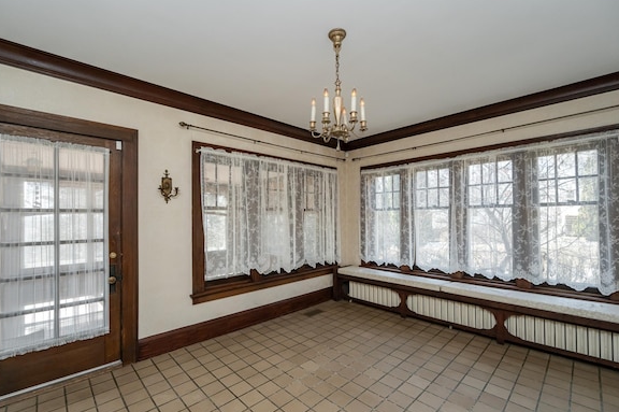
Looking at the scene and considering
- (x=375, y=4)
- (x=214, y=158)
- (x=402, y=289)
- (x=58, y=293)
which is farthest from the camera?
(x=402, y=289)

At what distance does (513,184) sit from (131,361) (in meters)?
4.64

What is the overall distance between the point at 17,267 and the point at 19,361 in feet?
2.56

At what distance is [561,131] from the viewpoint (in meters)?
3.25

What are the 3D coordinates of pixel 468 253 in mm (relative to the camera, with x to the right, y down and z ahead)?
(2094, 631, 3823)

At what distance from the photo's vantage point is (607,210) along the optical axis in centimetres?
295

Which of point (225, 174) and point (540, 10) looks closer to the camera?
point (540, 10)

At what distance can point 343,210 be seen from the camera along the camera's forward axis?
5284 millimetres

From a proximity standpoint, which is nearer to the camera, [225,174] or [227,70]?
[227,70]

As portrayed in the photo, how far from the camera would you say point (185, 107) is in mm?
3260

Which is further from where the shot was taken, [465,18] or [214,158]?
[214,158]

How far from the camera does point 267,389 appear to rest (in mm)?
2358

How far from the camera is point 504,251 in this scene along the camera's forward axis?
3.55m

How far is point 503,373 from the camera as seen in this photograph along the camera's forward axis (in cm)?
267

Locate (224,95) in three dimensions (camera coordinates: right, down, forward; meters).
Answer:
(-0.97, -1.25, 3.25)

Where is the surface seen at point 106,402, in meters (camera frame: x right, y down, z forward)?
(-1.60, 1.55, 2.16)

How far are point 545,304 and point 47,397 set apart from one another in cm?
466

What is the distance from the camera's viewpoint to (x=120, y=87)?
110 inches

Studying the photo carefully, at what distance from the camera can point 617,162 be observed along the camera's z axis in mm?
2941

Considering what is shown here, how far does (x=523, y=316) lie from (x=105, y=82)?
493 centimetres

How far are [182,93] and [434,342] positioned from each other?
13.3 feet

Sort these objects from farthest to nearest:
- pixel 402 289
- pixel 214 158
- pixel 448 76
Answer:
pixel 402 289 → pixel 214 158 → pixel 448 76

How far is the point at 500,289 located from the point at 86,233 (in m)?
4.53
